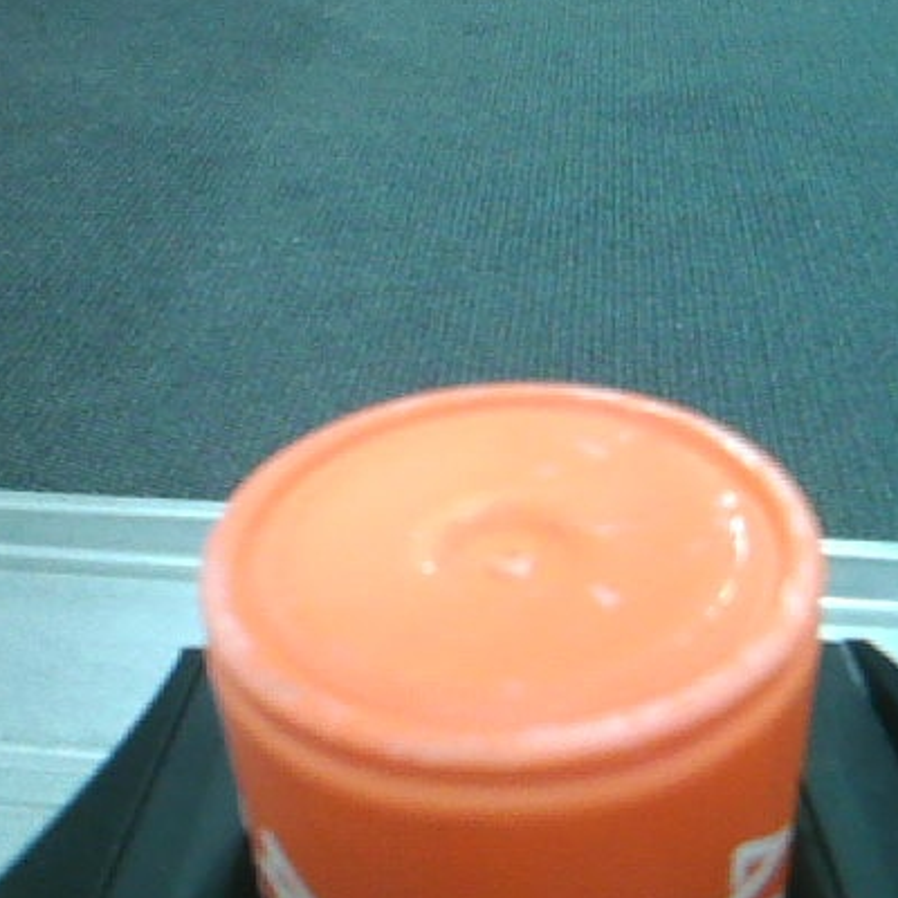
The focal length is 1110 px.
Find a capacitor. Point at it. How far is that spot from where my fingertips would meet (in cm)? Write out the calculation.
Where the fingertips would meet: pixel (514, 692), depth ≈ 12.0 cm
Capacitor: pixel (512, 591), depth ≈ 7.6 cm
Forward = object depth - fingertip depth = 7.6 - 12.0 = -4.4 cm
Right of the fingertips ≈ 0.0 cm
Down from the fingertips ≈ -1.8 cm
Straight-line distance = √(forward² + right² + down²) = √((-4.4)² + 0.0² + (-1.8)²) = 4.8 cm
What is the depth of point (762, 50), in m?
0.377
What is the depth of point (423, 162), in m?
0.307
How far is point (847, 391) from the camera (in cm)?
22.4
